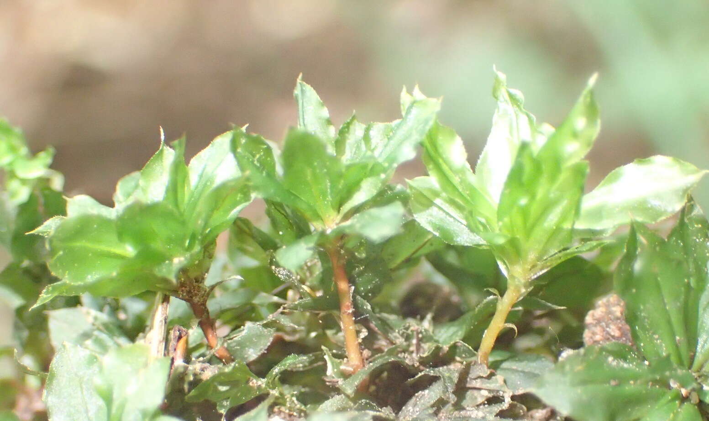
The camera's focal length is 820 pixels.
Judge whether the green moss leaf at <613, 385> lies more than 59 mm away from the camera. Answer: No
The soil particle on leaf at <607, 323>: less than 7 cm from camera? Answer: Yes
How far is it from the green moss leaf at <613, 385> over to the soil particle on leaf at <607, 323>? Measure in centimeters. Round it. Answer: 1 cm
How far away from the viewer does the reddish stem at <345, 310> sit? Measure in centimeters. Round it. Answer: 4 cm
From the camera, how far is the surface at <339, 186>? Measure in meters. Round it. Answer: 0.04 m
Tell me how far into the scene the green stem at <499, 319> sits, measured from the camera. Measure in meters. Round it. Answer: 0.04 m
